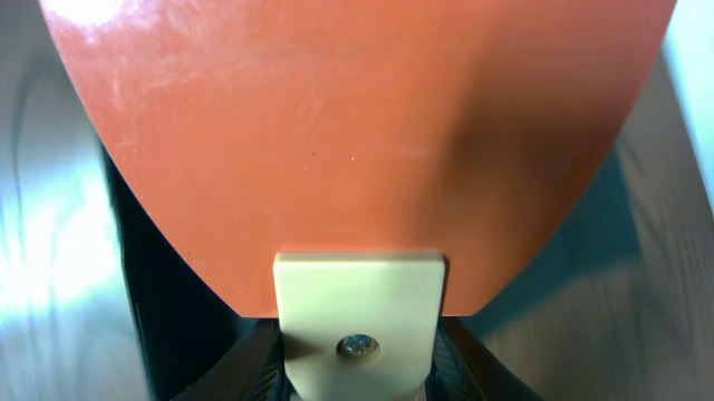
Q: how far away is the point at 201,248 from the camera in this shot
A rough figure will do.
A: roughly 7cm
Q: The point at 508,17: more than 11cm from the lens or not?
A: no
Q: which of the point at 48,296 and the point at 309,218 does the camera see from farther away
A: the point at 48,296
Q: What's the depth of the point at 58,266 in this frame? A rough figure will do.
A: roughly 28cm
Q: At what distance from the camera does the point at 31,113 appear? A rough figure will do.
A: roughly 28cm
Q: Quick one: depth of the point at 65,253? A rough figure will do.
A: roughly 28cm
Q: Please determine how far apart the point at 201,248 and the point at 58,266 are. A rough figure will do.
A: roughly 28cm
